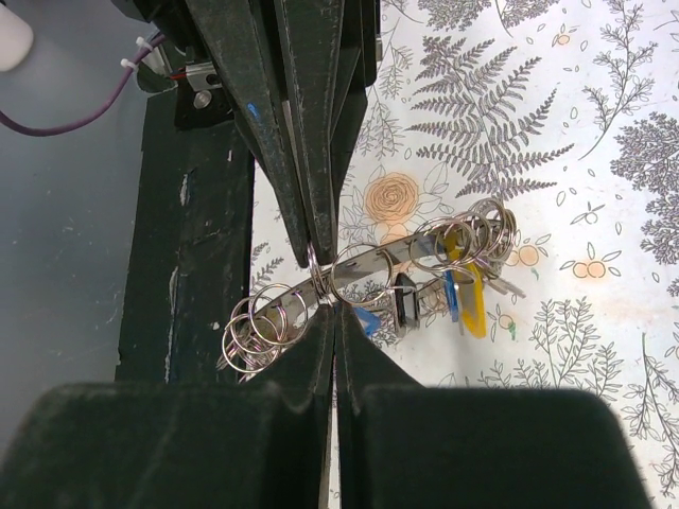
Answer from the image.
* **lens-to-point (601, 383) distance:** 0.221 m
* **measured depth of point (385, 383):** 0.079 m
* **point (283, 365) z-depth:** 0.090 m
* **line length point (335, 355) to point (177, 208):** 0.314 m
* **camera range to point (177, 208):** 0.369 m
